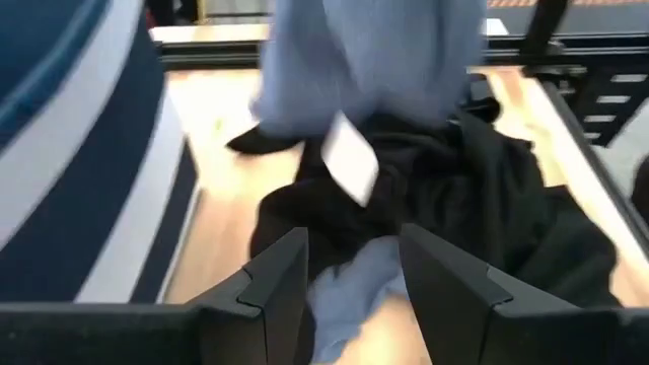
Q: how far is the garment at pixel [458, 186] off the gripper centerline, left or right? (in cm) A rough figure will do.
A: 12 centimeters right.
Q: does the tool need to go right to center on the small dark sock at pixel [254, 143]
(Y/N)
A: N.
Q: find the forward offset of the small dark sock at pixel [254, 143] from the fingertips along the gripper's pointing direction
(in cm) A rough figure will do.
A: Roughly 36 centimeters.
